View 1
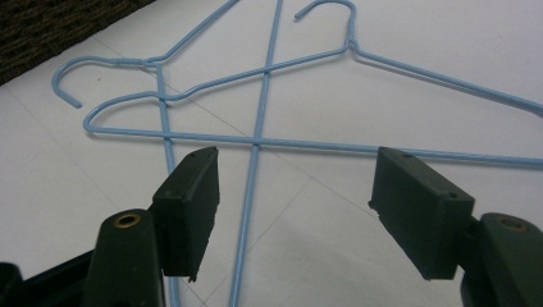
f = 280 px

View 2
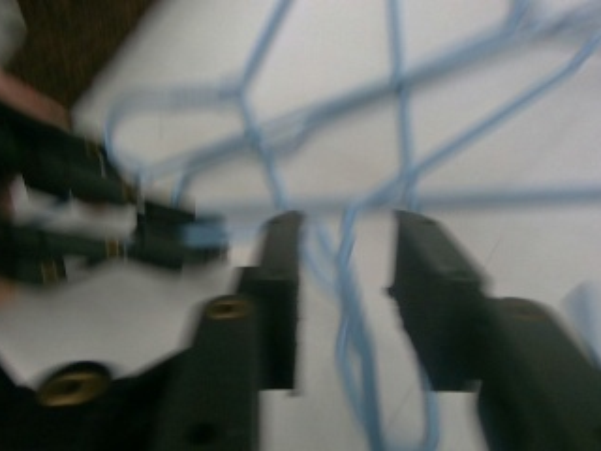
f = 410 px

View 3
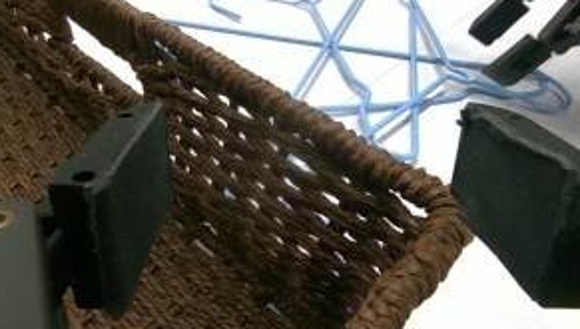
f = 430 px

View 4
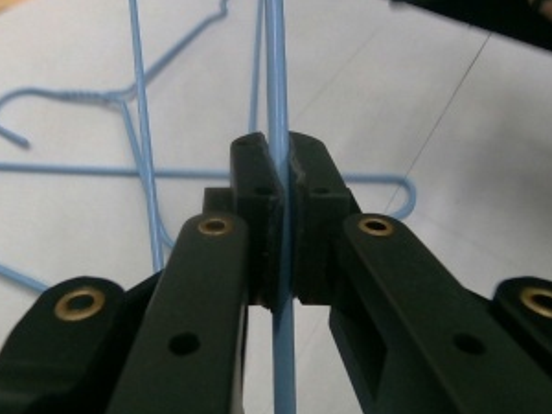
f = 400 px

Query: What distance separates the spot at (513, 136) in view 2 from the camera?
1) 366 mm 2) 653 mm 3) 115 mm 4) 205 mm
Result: 4
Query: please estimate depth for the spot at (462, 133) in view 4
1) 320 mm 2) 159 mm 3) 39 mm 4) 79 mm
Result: 1
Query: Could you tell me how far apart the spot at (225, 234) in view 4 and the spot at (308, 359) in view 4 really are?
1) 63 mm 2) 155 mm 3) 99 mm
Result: 2
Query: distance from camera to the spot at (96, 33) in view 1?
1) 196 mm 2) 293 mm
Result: 2
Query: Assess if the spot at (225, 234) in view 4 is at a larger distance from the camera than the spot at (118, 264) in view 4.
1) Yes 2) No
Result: 2
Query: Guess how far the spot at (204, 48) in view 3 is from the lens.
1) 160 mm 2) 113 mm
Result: 1
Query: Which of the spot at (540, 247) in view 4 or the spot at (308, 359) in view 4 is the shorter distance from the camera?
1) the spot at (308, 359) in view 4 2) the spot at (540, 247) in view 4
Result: 1
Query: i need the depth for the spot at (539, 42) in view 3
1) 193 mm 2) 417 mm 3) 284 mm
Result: 3
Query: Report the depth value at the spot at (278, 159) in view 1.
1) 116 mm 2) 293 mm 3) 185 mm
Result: 3
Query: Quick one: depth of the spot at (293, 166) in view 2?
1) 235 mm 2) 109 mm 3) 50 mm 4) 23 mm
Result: 1
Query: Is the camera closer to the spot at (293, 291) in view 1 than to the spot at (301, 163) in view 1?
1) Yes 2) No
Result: 1
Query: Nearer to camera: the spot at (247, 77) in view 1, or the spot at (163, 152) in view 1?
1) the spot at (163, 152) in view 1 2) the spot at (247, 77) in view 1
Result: 1
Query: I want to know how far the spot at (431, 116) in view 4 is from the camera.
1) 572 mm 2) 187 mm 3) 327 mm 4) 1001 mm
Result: 3
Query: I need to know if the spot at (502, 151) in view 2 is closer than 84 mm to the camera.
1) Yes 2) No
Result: 2
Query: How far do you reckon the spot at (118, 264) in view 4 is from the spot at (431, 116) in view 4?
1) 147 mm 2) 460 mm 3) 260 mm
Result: 3
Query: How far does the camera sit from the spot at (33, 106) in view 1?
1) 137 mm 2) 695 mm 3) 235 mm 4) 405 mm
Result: 3
